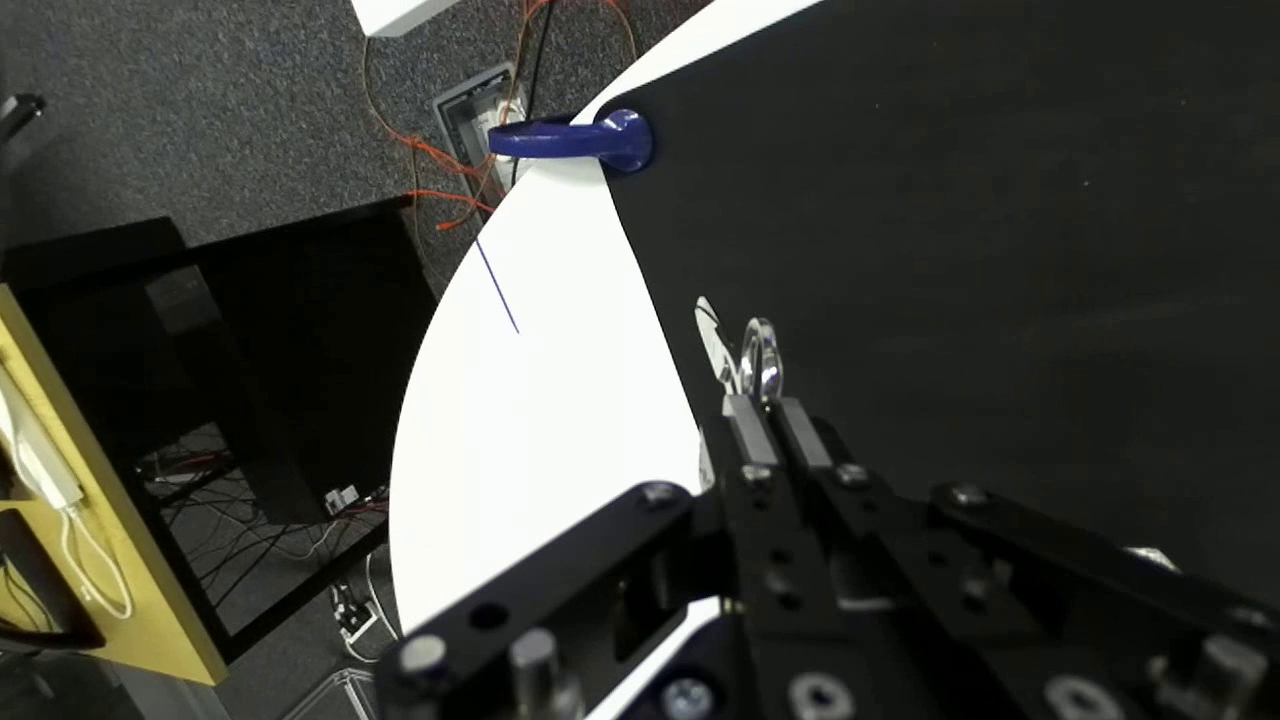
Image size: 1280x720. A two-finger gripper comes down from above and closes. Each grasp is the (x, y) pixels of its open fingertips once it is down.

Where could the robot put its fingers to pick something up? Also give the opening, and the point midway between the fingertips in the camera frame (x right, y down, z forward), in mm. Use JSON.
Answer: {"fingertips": [[570, 101], [577, 173]], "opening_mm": 36, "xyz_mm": [-29, -116, 361]}

